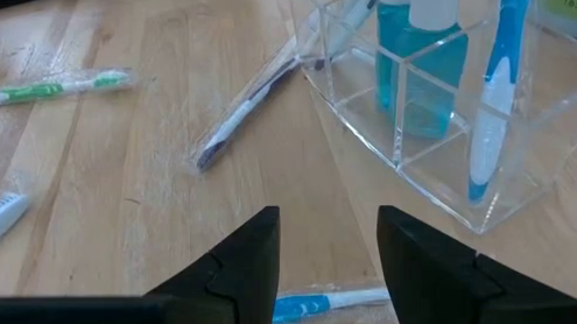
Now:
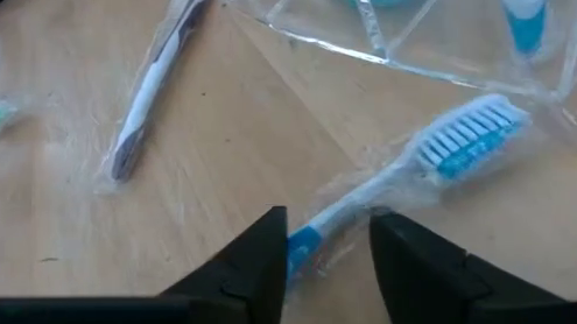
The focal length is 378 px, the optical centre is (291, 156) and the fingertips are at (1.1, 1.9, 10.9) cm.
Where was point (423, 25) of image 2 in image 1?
[427, 157]
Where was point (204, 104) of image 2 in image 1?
[273, 142]
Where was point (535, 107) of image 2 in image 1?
[467, 232]
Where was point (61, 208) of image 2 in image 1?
[149, 169]
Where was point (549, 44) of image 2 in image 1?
[484, 201]
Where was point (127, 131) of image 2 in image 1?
[217, 139]
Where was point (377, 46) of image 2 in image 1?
[395, 158]
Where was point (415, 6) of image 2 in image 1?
[427, 143]
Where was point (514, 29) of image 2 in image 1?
[470, 187]
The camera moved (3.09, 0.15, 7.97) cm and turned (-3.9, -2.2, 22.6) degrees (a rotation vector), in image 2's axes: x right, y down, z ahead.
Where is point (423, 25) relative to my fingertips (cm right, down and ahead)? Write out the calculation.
Match in image 1: (427, 157)
Lens distortion: small
Corrected for the turn = (427, 157) rotated by (3.9, 2.2, -22.6) degrees = (429, 75)
Disparity in y = 75 - 25 = 50 px
Pixels from centre = 75 - 156 = -81 px
Depth = (focal length × move down - pixels from centre × move ahead) / disparity = (378 × 0.15 - (-81) × 7.97) / 50 = (56.7 - (-645.57)) / 50 = 702.27 / 50 = 14.0 cm
Right of the camera = (x - centre x) × depth / focal length = (423 - 291) × 14.0 / 378 = 4.9 cm
Down from the camera = (y - centre y) × depth / focal length = (25 - 156) × 14.0 / 378 = -4.9 cm
From the fingertips = (right, down, depth) - fingertips = (4.9, -4.9, 14.0) - (1.1, 1.9, 10.9) = (3.8, -6.8, 3.1) cm
If I closed now, would that point be between the fingertips? no
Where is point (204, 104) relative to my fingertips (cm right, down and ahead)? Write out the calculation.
Match in image 1: (273, 142)
Lens distortion: small
Corrected for the turn = (273, 142) rotated by (3.9, 2.2, -22.6) degrees = (278, 122)
Disparity in x = 278 - 204 = 74 px
Pixels from centre = 278 - 291 = -13 px
Depth = (focal length × move right - pixels from centre × move ahead) / disparity = (378 × 3.09 - (-13) × 7.97) / 74 = (1168.02 - (-103.61)) / 74 = 1271.63 / 74 = 17.2 cm
Right of the camera = (x - centre x) × depth / focal length = (204 - 291) × 17.2 / 378 = -4.0 cm
Down from the camera = (y - centre y) × depth / focal length = (104 - 156) × 17.2 / 378 = -2.4 cm
From the fingertips = (right, down, depth) - fingertips = (-4.0, -2.4, 17.2) - (1.1, 1.9, 10.9) = (-5.1, -4.3, 6.3) cm
If I closed now, would that point be between the fingertips? no
